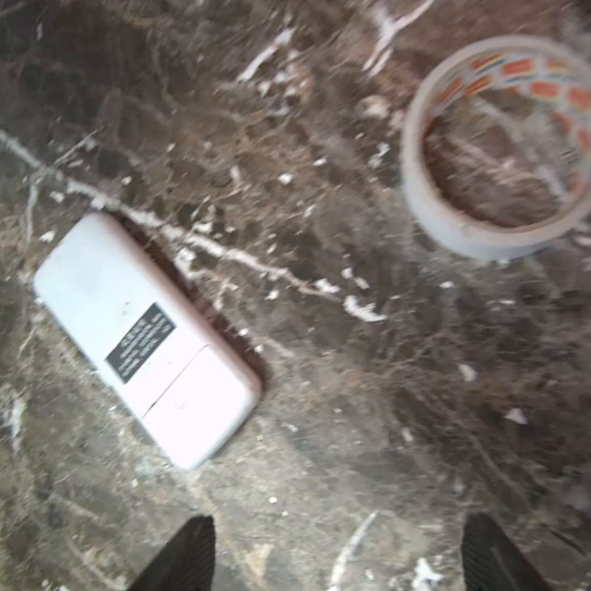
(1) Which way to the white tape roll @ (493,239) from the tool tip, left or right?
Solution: Right, no doubt.
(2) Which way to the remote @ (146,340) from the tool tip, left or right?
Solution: Left, no doubt.
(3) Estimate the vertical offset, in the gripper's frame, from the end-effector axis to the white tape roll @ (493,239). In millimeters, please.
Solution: The gripper should go 41 millimeters up.
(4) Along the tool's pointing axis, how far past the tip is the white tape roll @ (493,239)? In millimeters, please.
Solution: 101 millimeters more.
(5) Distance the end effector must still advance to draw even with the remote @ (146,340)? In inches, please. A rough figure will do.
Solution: I'd say 4 inches.
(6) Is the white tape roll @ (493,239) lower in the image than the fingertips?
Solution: No.
